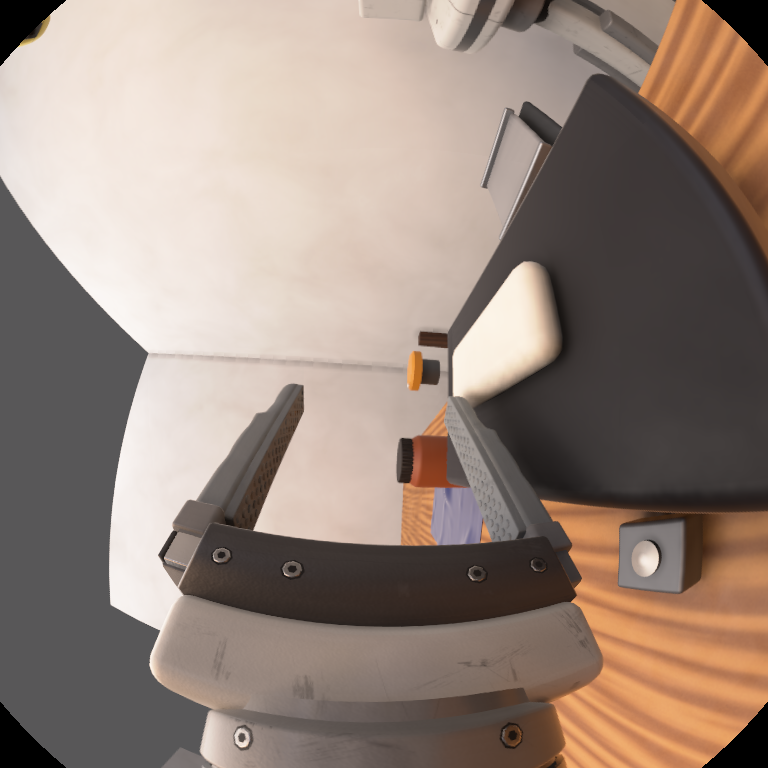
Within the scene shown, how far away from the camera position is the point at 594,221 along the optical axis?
0.07 metres

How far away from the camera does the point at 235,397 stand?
1.70m

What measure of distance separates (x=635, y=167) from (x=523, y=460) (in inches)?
4.84

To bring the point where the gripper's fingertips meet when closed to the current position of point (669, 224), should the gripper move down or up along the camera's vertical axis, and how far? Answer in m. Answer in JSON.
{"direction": "up", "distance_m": 0.051}

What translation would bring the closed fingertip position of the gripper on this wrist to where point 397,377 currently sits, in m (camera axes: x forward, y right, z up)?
(1.658, 0.087, 0.051)

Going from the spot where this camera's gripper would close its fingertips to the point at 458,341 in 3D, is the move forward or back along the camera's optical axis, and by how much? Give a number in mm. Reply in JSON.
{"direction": "forward", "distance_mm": 78}

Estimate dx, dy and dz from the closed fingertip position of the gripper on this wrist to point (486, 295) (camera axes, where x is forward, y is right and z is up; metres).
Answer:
(0.015, 0.072, 0.069)

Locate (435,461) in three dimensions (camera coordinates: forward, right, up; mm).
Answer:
(333, 59, -89)

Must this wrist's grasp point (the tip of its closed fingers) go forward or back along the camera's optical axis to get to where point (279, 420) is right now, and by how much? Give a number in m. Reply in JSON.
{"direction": "back", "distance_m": 0.045}

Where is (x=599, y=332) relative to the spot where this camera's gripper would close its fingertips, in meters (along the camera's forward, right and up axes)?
(-0.090, 0.073, 0.028)

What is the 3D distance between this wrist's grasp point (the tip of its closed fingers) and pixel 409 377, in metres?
0.58

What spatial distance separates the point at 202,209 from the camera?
78.3 centimetres

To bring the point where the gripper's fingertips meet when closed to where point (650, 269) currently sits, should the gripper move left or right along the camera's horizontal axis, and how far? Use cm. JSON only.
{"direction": "right", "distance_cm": 7.5}

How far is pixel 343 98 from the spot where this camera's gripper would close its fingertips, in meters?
0.79

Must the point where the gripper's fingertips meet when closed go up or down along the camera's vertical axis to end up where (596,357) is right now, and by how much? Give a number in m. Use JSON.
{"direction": "up", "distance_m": 0.020}

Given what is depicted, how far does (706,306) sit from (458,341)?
211mm

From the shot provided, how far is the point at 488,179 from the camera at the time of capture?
0.33 metres

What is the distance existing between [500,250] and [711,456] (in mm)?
156

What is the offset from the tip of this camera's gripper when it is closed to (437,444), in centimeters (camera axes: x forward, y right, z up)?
(17.8, 6.8, -6.0)

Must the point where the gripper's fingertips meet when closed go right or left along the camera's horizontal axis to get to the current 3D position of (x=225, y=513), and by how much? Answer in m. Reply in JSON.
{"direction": "left", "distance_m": 0.040}
